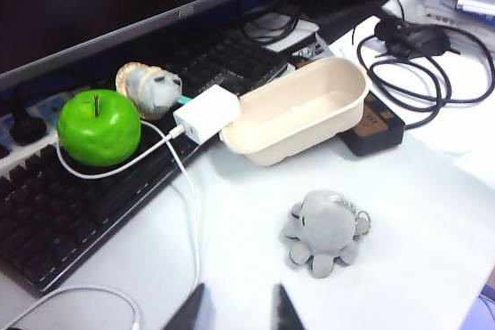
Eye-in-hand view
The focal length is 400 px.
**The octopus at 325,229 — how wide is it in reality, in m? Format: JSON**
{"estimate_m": 0.083}

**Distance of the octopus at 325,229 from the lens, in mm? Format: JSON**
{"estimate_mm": 385}

